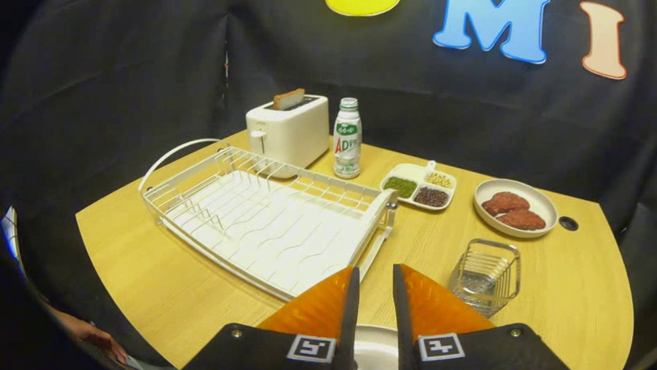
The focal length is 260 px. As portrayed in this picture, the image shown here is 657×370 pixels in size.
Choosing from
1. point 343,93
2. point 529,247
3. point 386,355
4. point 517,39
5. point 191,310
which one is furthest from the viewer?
point 343,93

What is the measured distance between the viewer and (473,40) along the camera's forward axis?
0.56m

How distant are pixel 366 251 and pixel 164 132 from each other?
0.95m

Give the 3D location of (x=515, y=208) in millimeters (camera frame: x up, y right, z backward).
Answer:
(-67, 394, -462)

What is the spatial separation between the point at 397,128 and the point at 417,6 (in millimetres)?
464

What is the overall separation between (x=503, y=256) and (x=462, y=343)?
11.71 inches

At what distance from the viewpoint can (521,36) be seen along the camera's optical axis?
1.584 ft

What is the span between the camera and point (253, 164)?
2.004 ft

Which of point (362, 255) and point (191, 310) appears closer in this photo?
point (191, 310)

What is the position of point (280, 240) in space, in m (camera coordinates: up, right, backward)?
(-0.106, -0.083, -0.428)

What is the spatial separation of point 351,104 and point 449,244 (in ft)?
1.22

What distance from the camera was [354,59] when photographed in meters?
0.76

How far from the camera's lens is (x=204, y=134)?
3.519 feet

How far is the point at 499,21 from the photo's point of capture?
1.611 feet

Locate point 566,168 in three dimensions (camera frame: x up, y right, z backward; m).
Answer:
(0.043, 0.748, -0.589)

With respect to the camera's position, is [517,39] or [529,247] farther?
[517,39]

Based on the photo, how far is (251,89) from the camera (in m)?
1.00

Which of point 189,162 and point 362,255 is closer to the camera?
point 362,255

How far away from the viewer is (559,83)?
1.605 ft

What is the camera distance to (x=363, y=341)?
252 millimetres

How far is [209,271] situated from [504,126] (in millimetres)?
843

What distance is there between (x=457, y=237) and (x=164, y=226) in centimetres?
57.0

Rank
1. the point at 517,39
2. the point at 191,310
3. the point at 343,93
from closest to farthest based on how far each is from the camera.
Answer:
the point at 191,310 → the point at 517,39 → the point at 343,93
